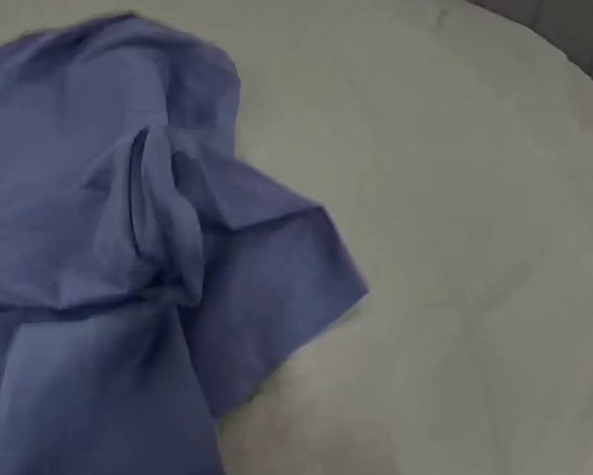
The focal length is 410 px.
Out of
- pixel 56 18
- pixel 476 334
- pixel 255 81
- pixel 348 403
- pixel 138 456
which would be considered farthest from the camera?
pixel 56 18

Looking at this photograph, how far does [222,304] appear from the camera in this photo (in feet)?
0.484

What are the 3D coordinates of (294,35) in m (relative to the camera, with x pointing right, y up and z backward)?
(0.011, 0.194, -0.383)

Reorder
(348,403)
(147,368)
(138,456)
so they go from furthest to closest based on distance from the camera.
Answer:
1. (348,403)
2. (147,368)
3. (138,456)

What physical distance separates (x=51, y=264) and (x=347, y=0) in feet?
1.880

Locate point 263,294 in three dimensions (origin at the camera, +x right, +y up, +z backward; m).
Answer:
(-0.012, -0.021, -0.155)

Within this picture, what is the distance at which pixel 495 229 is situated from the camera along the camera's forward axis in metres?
0.234

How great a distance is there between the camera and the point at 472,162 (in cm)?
27.7

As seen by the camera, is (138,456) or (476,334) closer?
(138,456)

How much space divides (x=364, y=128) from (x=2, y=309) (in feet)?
0.769

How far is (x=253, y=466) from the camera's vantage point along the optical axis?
118 mm

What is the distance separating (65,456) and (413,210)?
19.8 centimetres

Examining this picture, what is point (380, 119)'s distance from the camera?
0.285 metres

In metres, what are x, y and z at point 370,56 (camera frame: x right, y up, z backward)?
(0.079, 0.167, -0.374)

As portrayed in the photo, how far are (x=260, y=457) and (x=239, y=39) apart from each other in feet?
1.115

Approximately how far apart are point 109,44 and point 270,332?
224 millimetres

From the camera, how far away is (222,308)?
0.147 m

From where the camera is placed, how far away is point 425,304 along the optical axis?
0.598 ft

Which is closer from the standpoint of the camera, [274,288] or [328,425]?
[328,425]

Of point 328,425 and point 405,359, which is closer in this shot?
point 328,425

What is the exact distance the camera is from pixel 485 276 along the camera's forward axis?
0.674 feet

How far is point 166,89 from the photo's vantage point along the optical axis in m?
0.230
